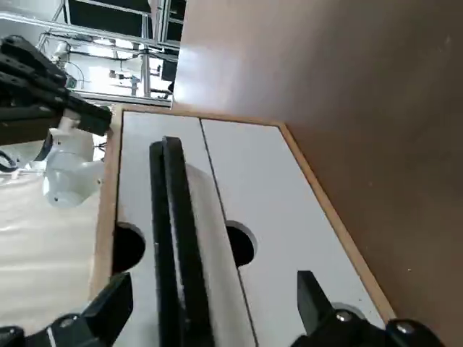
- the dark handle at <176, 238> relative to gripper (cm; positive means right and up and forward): [-2.5, 1.6, 1.0]
